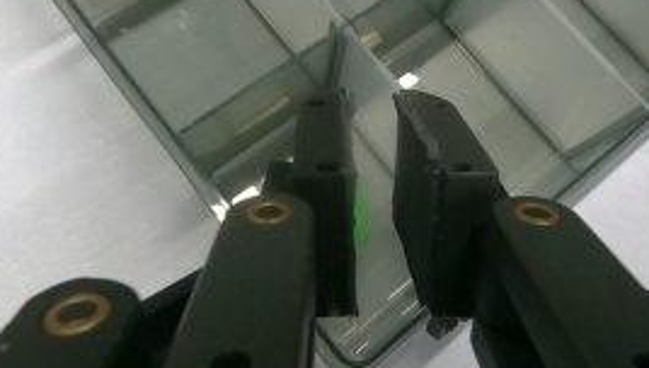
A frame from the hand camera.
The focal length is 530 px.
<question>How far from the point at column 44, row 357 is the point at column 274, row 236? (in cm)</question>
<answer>3.0 cm</answer>
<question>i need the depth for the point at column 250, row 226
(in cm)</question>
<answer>7.5 cm</answer>
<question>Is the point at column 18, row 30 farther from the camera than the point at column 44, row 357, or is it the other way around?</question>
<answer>the point at column 18, row 30</answer>
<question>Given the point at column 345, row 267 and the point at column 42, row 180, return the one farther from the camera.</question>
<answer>the point at column 42, row 180</answer>
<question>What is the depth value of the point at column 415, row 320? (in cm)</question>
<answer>11.2 cm</answer>
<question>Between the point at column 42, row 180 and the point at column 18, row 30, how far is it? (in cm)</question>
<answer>5.1 cm</answer>
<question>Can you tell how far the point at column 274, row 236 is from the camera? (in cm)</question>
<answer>7.3 cm</answer>
